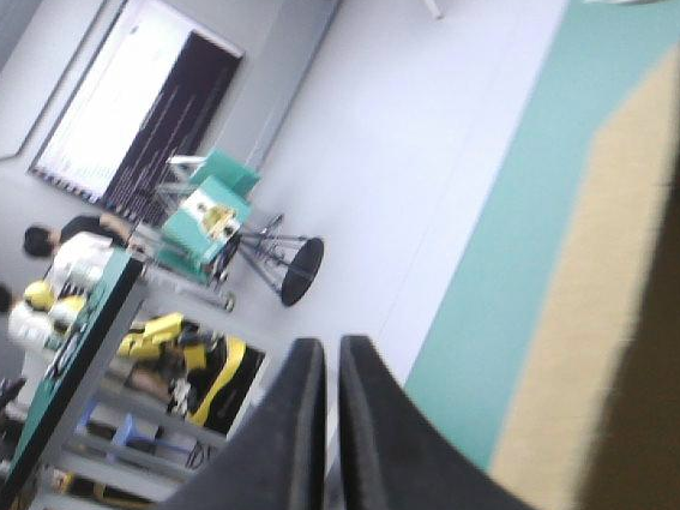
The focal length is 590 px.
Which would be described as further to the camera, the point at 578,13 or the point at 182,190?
the point at 182,190

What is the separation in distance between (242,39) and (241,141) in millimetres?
759

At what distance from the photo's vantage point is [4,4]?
3.88 meters

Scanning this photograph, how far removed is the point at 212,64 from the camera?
4358 millimetres

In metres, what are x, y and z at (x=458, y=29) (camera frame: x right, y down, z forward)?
(0.591, -1.127, 2.931)

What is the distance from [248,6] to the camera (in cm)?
435.2

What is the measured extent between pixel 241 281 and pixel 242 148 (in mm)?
1039

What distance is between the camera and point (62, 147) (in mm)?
4173

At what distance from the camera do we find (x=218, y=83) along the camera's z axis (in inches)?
173.19

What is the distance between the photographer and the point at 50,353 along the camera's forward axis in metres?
2.09

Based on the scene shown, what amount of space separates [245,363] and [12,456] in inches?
65.24

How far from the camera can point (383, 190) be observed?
2921 millimetres

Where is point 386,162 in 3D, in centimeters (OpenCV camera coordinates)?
(23.9, -47.3, 300.9)

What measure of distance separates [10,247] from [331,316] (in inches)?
103.85

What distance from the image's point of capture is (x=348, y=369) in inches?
4.02

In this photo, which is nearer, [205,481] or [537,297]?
[205,481]

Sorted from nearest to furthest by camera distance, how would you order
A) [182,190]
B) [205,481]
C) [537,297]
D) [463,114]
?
[205,481]
[537,297]
[463,114]
[182,190]

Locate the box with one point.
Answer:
[643,267]
